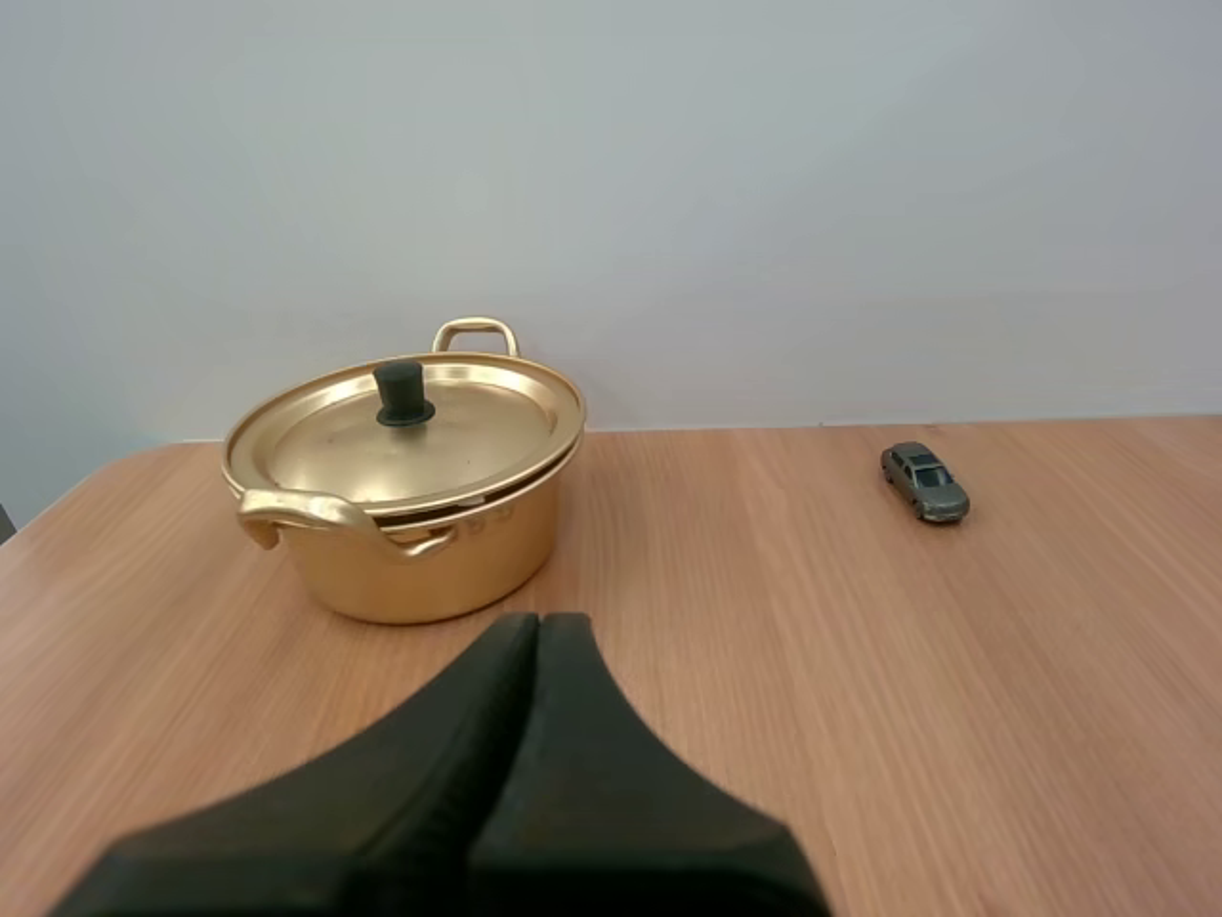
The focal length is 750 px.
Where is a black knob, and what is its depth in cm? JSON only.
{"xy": [401, 381], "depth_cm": 34.2}
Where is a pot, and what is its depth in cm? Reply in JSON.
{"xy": [405, 476], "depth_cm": 31.3}
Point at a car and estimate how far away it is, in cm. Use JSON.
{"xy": [913, 469], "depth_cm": 41.0}
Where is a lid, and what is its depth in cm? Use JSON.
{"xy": [443, 428], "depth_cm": 34.8}
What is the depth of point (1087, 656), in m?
0.310
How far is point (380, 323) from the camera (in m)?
0.473
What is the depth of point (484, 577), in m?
0.336
